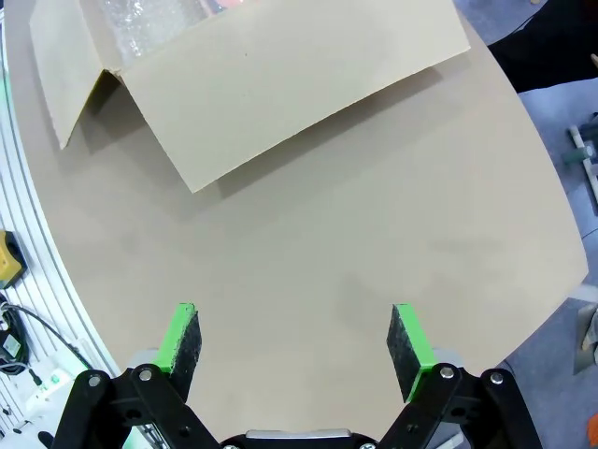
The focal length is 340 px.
**What distance separates point (492,237) from the camera (inches)? No need to be exact. Spell it out.**
twelve inches

**So how far away from us is point (443,388) in this picture (inches)? No need to be exact. Spell it out.**
three inches

**Point (489,99) to point (476,307), how far (inches)? No need to be exact. Spell it out.**
nine inches

**What distance separates point (441,148) from the camera (inches)? No need to be exact. Spell it out.**
thirteen inches

**dist point (492,237) to point (443,388) (inches)? No need to be exact. Spell it out.**
eleven inches

**How much distance separates the camera from point (286,299) (inches)? No need to be exact. Spell it out.**
fourteen inches

**Tell me the distance from the viewpoint to point (476,307). Give it in inches. No need to be exact. Spell it out.**
twelve inches

**Not the pixel distance, the real one: how far is point (502,220) from point (286,299) (inches)? No need to be exact. Spell it out.**
ten inches

